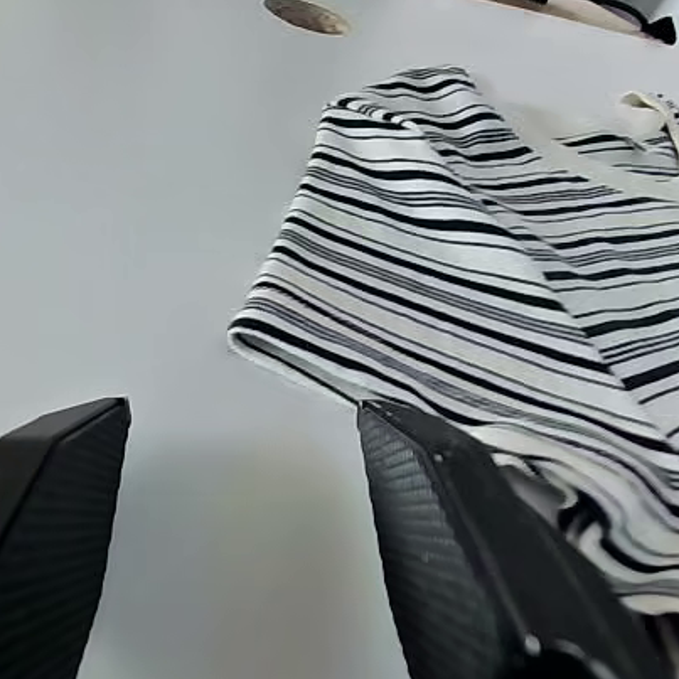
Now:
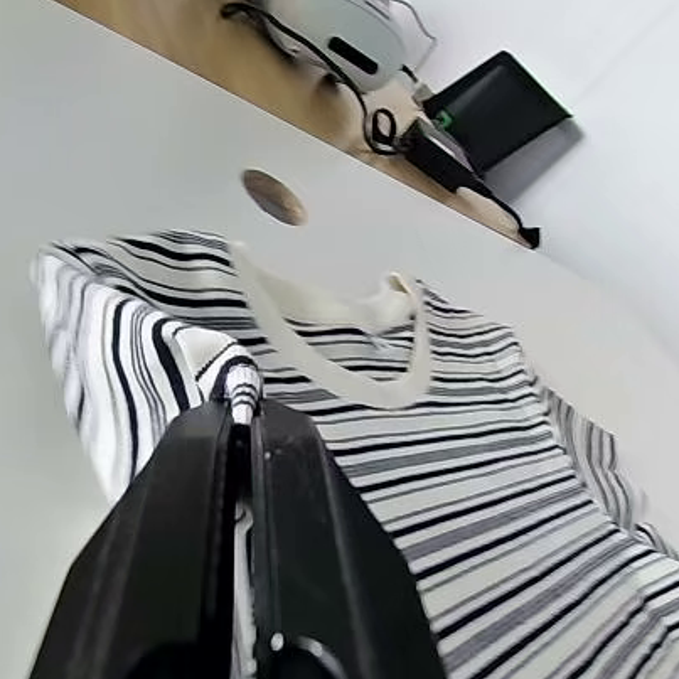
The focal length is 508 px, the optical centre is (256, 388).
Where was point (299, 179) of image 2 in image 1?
[337, 0]
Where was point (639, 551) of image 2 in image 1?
out of view
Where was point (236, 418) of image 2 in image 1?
moved
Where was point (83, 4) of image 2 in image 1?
out of view
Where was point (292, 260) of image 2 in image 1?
[336, 62]
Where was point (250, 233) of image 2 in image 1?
[280, 44]
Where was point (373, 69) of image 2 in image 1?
out of view
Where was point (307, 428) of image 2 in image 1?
on the gripper
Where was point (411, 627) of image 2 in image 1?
on the gripper
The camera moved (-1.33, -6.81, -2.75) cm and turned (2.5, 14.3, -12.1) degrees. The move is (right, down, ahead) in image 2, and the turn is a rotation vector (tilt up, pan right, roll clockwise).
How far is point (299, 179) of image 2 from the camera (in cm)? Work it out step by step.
Same point in image 1: (337, 0)
Lens distortion: small
Without the rotation = (337, 0) rotated by (-2.5, -14.3, 12.1) degrees = (283, 54)
Shift in y = 54 - 179 = -125 px
Pixels from centre = 54 - 388 = -334 px
Depth = (focal length * move down - pixels from centre * move ahead) / shift = (508 * (-6.81) - (-334) * (-2.75)) / (-125) = (-3459.48 - 918.5) / (-125) = -4377.98 / (-125) = 35.0 cm
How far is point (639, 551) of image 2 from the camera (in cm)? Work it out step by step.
Same point in image 1: out of view, so can't triangulate
Depth: about 30.4 cm
